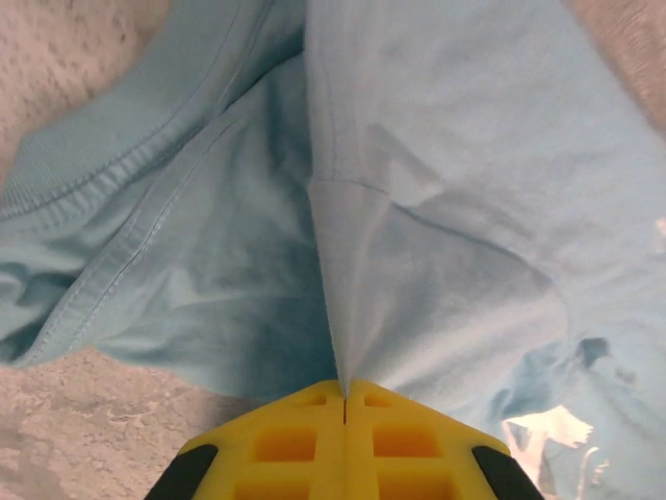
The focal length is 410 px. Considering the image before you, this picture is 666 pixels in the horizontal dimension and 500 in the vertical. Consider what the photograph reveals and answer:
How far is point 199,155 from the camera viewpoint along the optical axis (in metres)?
0.135

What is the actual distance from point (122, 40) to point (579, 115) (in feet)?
0.613

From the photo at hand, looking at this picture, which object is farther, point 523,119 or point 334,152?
point 523,119

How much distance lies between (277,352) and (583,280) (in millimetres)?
169

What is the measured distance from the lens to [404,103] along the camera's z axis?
159 millimetres

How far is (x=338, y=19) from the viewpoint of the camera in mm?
137

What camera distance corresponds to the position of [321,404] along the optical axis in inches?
3.13

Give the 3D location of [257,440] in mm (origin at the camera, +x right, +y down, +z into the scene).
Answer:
(-14, 32, 68)

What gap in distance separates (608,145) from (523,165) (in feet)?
0.158

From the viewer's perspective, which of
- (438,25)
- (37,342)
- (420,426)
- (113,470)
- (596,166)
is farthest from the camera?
(596,166)

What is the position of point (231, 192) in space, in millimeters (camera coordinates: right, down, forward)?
(-38, -21, 145)

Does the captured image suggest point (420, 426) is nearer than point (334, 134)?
Yes

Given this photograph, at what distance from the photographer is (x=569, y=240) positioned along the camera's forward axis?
21.0 cm

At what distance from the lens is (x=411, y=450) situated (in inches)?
2.81

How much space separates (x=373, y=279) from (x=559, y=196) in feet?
0.346

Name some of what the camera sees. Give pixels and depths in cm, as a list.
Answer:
- t-shirt (468,208): 18.6 cm

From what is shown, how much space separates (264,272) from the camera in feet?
0.524

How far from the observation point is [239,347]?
170 mm
